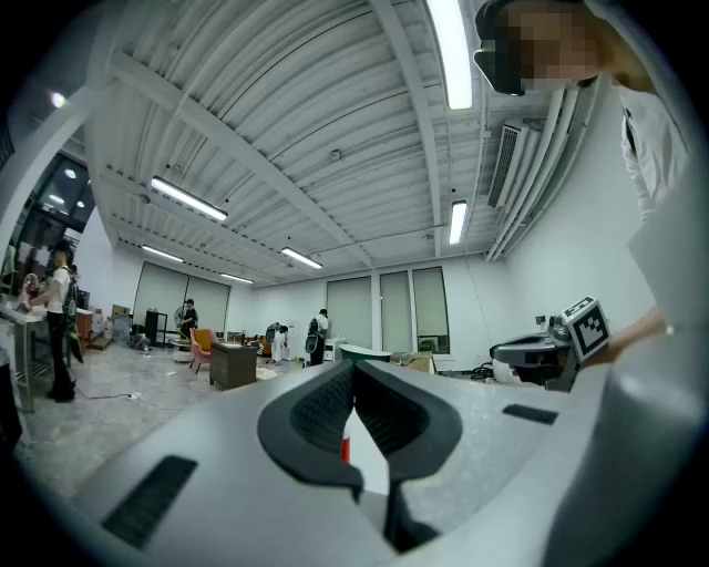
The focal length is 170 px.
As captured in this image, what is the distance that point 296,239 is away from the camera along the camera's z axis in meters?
3.488

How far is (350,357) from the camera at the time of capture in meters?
3.711

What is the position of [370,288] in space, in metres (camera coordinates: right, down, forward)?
(0.519, 0.220, 4.784)

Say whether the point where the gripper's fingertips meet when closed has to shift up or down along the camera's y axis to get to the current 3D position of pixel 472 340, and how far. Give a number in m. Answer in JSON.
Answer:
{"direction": "down", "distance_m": 1.318}

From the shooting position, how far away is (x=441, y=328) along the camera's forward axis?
372.2cm

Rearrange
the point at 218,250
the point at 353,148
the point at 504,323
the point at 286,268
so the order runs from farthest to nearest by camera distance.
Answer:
1. the point at 286,268
2. the point at 218,250
3. the point at 504,323
4. the point at 353,148

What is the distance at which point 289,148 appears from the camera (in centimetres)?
151.3

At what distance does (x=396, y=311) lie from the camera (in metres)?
4.329

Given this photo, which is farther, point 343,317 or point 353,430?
point 343,317

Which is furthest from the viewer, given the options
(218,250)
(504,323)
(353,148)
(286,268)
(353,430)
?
(286,268)

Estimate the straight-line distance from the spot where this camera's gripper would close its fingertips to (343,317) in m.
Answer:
4.943

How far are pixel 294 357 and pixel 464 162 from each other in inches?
248.97

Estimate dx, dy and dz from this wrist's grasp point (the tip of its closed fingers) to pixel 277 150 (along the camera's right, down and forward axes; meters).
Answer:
(-0.851, -1.530, 1.399)

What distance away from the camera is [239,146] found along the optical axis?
1275 mm

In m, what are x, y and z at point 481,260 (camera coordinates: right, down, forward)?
(3.225, -0.504, 3.579)

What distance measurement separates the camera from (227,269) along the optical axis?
195.49 inches

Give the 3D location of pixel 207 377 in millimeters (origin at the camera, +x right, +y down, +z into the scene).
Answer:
(-2825, 1885, 2389)

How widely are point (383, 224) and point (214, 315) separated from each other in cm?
644.2

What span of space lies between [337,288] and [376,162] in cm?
399.7

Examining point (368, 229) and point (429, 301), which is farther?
point (429, 301)

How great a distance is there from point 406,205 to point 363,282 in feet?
9.221

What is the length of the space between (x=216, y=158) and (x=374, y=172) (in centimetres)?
199.5

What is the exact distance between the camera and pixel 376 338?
4.259 meters

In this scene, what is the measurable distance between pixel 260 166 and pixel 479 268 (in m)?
4.740

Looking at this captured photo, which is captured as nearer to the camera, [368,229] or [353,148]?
[353,148]

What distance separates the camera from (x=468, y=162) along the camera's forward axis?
5.122 feet

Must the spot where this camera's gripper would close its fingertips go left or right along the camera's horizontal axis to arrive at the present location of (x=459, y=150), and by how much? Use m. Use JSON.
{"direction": "right", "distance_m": 1.214}
